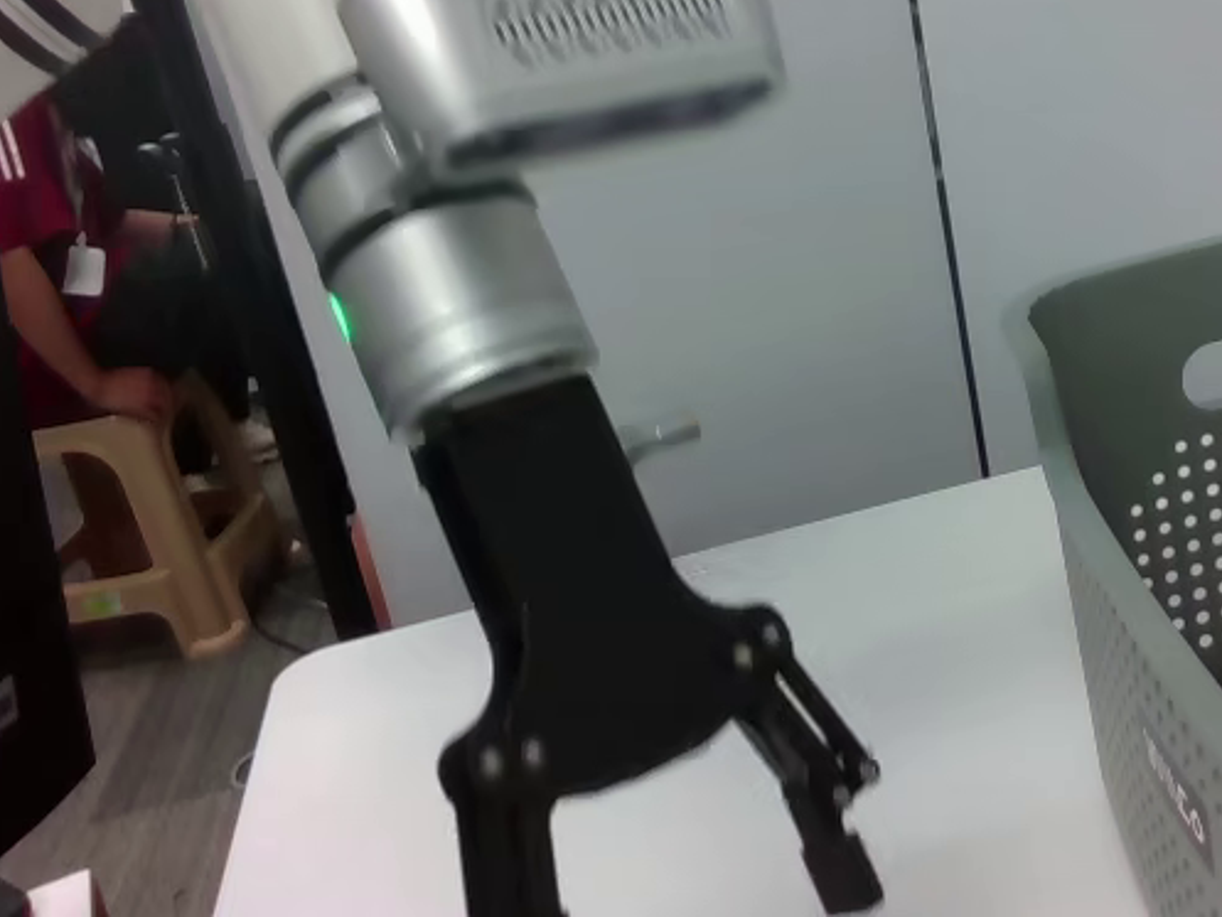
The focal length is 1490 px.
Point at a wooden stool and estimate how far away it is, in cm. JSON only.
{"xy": [188, 583], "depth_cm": 258.9}
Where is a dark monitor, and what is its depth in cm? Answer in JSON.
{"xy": [8, 746], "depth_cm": 90.6}
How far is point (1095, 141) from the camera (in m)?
0.86
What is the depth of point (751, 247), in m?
0.90
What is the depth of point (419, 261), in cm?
36.1
